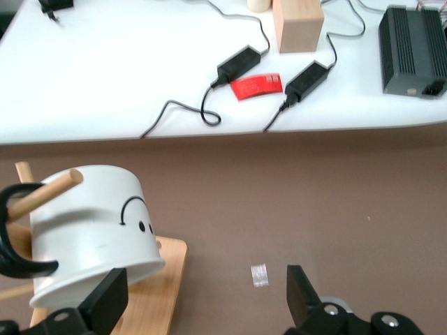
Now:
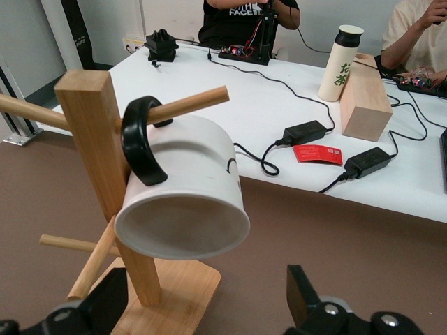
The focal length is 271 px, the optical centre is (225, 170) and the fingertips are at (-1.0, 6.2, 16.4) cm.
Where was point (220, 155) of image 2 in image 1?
[109, 209]
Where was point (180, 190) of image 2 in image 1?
[73, 278]
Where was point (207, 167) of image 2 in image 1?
[96, 235]
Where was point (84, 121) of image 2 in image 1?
out of view
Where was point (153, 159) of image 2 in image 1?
[30, 262]
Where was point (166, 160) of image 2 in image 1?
[54, 242]
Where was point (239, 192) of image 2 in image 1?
[141, 235]
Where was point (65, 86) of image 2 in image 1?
out of view
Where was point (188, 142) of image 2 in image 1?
[71, 212]
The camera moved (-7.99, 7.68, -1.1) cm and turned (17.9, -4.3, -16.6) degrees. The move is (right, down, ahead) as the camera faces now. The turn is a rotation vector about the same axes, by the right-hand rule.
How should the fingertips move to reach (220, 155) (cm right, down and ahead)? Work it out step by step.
Same point in image 1: (109, 209)
Lens distortion: small
With the camera's turn undone = (109, 209) rotated by (-17.9, 4.3, 16.6) degrees = (105, 263)
Disparity in x = 105 - 220 = -115 px
Pixels from centre = 105 - 225 = -120 px
Depth = (focal length · move right - pixels from centre · move ahead) / disparity = (271 · (-7.99) - (-120) · (-1.1)) / (-115) = (-2165.29 - 132) / (-115) = -2297.29 / (-115) = 20.0 cm
Right of the camera = (x - centre x) · depth / focal length = (220 - 225) · 20.0 / 271 = -0.4 cm
Down from the camera = (y - centre y) · depth / focal length = (155 - 170) · 20.0 / 271 = -1.1 cm
Offset = (right, down, depth) - fingertips = (-0.4, -1.1, 20.0) - (-1.0, 6.2, 16.4) = (0.6, -7.3, 3.6) cm
Is that point where the fingertips would close? no
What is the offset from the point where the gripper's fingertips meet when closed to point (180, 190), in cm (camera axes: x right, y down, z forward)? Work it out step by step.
Same point in image 1: (73, 278)
Lens distortion: small
With the camera's turn undone = (73, 278) rotated by (-17.9, 4.3, 16.6) degrees = (37, 328)
Disparity in x = 37 - 180 = -143 px
Pixels from centre = 37 - 225 = -188 px
Depth = (focal length · move right - pixels from centre · move ahead) / disparity = (271 · (-7.99) - (-188) · (-1.1)) / (-143) = (-2165.29 - 206.8) / (-143) = -2372.09 / (-143) = 16.6 cm
Right of the camera = (x - centre x) · depth / focal length = (180 - 225) · 16.6 / 271 = -2.8 cm
Down from the camera = (y - centre y) · depth / focal length = (190 - 170) · 16.6 / 271 = 1.2 cm
Offset = (right, down, depth) - fingertips = (-2.8, 1.2, 16.6) - (-1.0, 6.2, 16.4) = (-1.8, -5.0, 0.2) cm
Is that point where the fingertips would close? no
